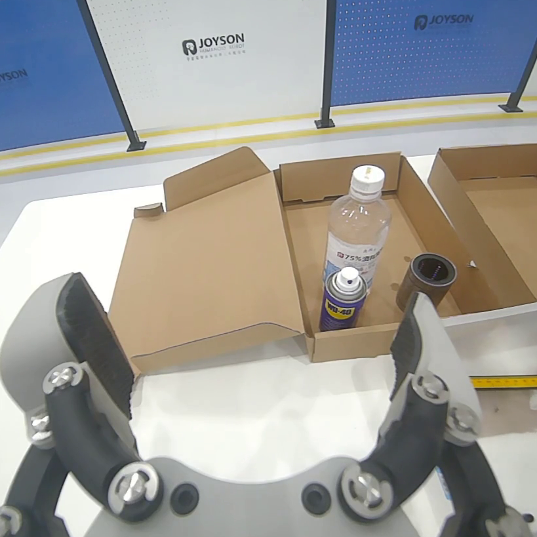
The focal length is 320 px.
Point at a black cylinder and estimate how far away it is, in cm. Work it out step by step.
Location: (427, 281)
Edge pixels: (404, 276), (445, 294)
Apparent span = sqrt((445 - 404)**2 + (294 - 276)**2) = 45 px
Physical span ~ 4.8 cm
Depth = focal length * physical span / apparent span = 320 * 4.8 / 45 = 34.1 cm
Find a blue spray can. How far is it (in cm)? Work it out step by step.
Location: (341, 304)
Edge pixels: (322, 297), (363, 302)
Apparent span = sqrt((363 - 322)**2 + (302 - 297)**2) = 41 px
Physical span ~ 4.2 cm
Depth = focal length * physical span / apparent span = 320 * 4.2 / 41 = 32.8 cm
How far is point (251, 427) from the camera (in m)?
0.339
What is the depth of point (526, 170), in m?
0.537
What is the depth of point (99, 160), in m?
2.344
